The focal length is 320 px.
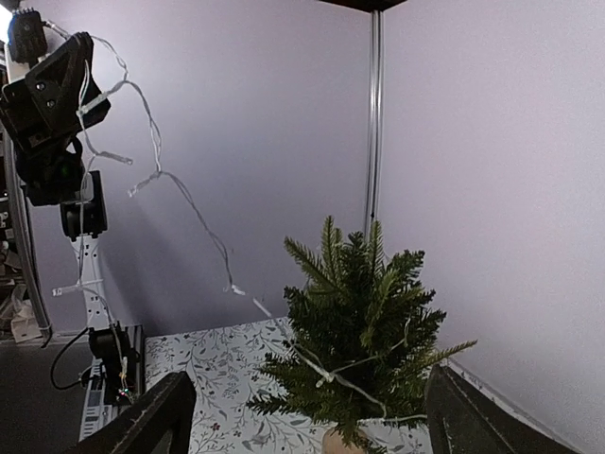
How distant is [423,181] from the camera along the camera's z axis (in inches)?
31.67

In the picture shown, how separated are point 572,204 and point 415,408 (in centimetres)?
45.2

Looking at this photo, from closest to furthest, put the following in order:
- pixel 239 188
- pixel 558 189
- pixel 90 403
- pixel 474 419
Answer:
pixel 474 419 < pixel 558 189 < pixel 90 403 < pixel 239 188

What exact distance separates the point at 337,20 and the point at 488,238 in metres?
0.734

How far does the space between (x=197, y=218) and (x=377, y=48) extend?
0.734 meters

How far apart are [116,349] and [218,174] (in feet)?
1.627

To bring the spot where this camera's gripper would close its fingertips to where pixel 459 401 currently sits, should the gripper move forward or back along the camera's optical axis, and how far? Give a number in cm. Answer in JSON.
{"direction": "back", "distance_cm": 2.1}

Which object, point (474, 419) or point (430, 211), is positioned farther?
point (430, 211)

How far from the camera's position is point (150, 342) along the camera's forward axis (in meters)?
0.753

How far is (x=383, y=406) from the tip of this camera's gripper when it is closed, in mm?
269

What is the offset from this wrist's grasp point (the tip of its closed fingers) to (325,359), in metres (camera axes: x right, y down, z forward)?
(0.022, 0.093, 0.235)

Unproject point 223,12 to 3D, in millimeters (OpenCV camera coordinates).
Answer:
(-211, -556, 702)

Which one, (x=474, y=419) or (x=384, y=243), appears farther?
(x=384, y=243)

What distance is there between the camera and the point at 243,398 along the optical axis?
0.600 meters

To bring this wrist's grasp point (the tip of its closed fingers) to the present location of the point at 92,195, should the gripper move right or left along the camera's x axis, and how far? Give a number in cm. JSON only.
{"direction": "left", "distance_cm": 40.7}

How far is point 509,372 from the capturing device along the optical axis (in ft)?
1.876

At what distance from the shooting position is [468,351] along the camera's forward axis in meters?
0.689

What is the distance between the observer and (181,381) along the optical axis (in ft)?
0.303

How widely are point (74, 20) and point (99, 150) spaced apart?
0.358m

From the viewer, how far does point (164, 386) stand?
0.082m

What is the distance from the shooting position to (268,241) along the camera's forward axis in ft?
3.026

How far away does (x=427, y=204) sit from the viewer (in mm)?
804

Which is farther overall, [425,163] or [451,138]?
[425,163]

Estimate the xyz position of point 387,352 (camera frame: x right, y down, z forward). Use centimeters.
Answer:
(8.5, 13.0, 30.6)

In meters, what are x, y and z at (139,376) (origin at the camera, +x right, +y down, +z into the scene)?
(-0.376, 0.346, 0.615)

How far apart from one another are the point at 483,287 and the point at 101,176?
3.131ft

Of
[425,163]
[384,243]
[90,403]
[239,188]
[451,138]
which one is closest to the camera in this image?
[90,403]
